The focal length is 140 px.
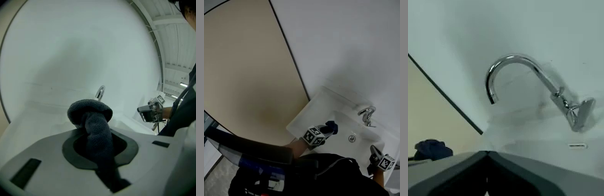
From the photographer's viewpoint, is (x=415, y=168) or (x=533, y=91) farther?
(x=533, y=91)

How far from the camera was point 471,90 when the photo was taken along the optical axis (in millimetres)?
720

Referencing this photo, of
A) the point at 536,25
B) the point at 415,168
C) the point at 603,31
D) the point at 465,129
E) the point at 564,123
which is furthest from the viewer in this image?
the point at 465,129

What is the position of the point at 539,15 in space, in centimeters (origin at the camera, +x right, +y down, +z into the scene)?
(8.2, -19.1, 29.1)

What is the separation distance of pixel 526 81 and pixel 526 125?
18.1 cm

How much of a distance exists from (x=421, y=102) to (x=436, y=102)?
11.0cm

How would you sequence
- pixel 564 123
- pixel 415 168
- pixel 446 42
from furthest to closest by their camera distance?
pixel 446 42 → pixel 564 123 → pixel 415 168

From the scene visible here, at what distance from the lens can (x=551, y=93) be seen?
340mm

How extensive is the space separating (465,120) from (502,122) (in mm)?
425

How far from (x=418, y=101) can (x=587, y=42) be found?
1.05 metres

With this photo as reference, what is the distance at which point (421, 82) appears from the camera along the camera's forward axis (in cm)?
95.5

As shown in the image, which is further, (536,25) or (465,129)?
(465,129)

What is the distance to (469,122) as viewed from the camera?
1.02 metres

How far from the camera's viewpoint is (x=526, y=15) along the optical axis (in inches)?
12.03

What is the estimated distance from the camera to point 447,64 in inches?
26.98

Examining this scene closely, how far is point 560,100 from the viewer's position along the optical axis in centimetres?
32.9

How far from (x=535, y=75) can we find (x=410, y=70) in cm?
100.4

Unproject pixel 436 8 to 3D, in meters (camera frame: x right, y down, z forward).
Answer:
(-0.277, -0.357, 0.451)

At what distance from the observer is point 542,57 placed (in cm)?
36.7

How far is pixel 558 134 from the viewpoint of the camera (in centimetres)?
39.9

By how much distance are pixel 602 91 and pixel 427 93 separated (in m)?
1.04

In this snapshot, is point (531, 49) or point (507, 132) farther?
point (507, 132)

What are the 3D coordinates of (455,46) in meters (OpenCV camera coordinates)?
(-0.215, -0.220, 0.549)
